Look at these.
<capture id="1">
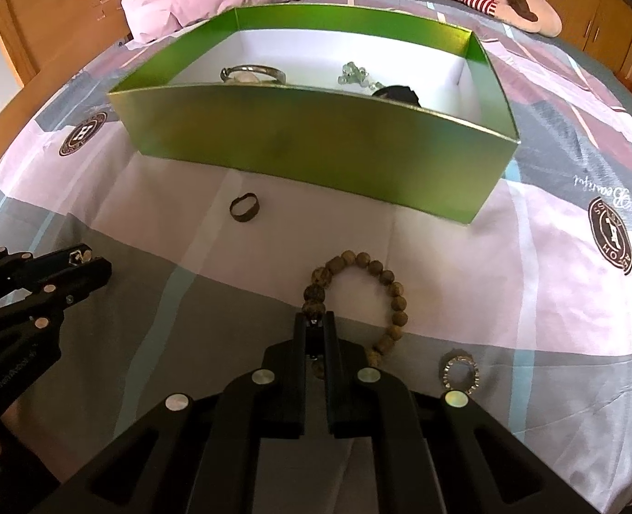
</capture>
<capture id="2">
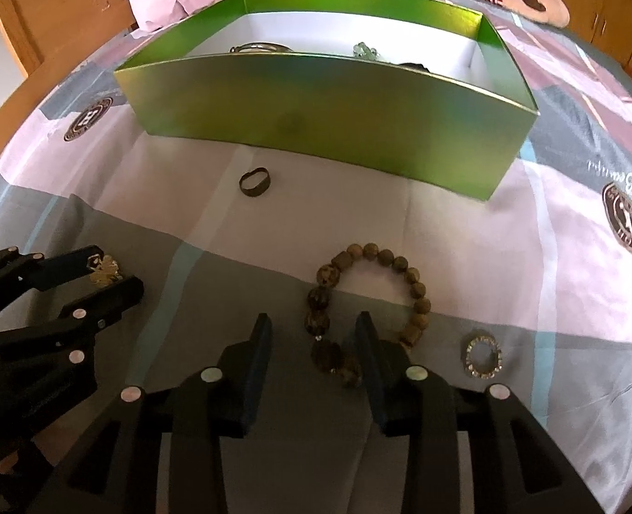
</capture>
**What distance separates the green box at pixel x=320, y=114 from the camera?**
5.5 inches, roughly.

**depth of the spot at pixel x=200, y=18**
7.4 inches or so.

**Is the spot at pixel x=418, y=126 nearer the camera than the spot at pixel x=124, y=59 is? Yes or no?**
yes

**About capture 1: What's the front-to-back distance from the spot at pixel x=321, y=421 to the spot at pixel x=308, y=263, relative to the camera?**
The spot at pixel x=308, y=263 sits 1.5 inches further back.

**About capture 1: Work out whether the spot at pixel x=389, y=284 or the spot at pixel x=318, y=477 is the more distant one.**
The spot at pixel x=389, y=284 sits farther back.

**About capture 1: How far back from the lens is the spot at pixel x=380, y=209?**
The camera is 6.7 inches from the spot at pixel x=380, y=209.

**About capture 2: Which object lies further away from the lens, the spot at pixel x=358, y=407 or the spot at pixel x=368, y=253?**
The spot at pixel x=368, y=253 is further.

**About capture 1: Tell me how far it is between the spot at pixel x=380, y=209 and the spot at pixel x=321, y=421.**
That's roughly 4.9 inches.

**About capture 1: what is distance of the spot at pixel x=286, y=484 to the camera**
It's roughly 4.1 inches from the lens.

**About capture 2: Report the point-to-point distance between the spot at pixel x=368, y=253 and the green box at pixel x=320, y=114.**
About 3.1 inches apart.

